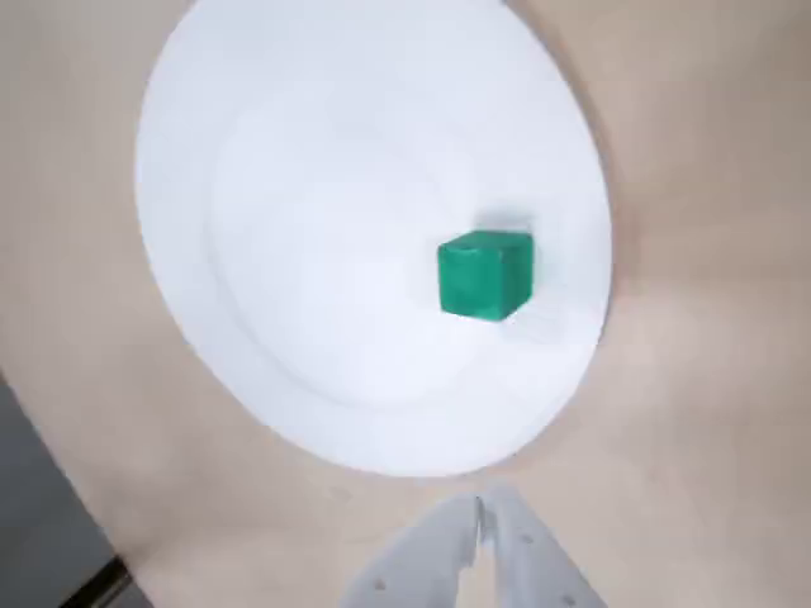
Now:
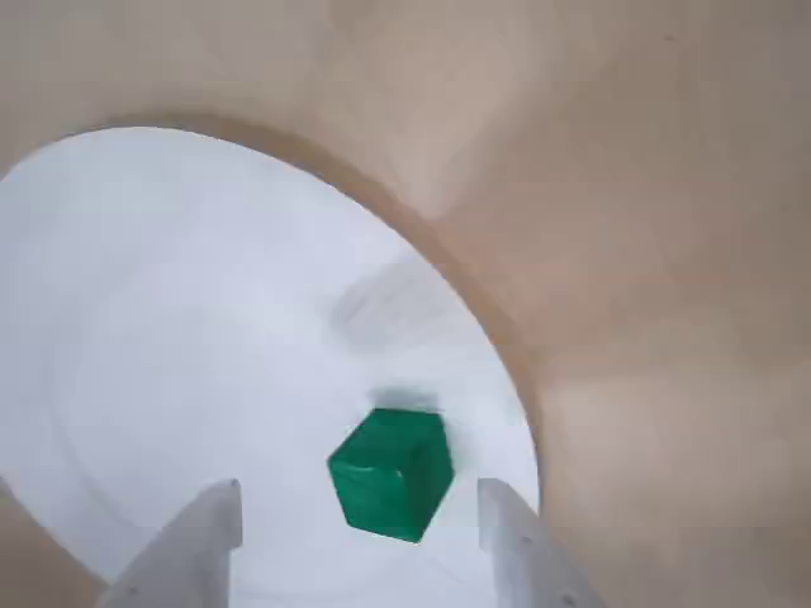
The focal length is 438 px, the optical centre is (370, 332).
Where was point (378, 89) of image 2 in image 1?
out of view
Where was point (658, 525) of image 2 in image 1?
[642, 389]
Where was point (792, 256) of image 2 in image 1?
out of view
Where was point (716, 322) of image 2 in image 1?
[726, 193]
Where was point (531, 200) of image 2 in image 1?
[587, 60]
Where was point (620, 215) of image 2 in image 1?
[660, 83]
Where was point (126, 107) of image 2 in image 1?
out of view
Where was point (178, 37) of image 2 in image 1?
out of view
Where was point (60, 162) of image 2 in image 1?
out of view
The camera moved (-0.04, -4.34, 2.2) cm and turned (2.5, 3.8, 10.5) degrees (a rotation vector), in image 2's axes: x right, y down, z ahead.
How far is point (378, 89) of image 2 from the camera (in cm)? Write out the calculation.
Match in image 1: out of view, so can't triangulate
Depth by eye ≈ 9.3 cm
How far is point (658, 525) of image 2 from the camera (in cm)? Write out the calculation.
Match in image 1: (642, 389)
Lens distortion: small
Without the rotation = (642, 389) rotated by (-2.5, -3.8, -10.5) degrees = (612, 360)
Parallax in y = 360 − 525 = -165 px
Pixels from centre = 360 − 332 = 28 px
Depth = (focal length × move down − pixels from centre × move ahead) ÷ parallax = (438 × (-4.34) − 28 × 2.2) ÷ (-165) = (-1900.92 − 61.6) ÷ (-165) = -1962.52 ÷ (-165) = 11.9 cm
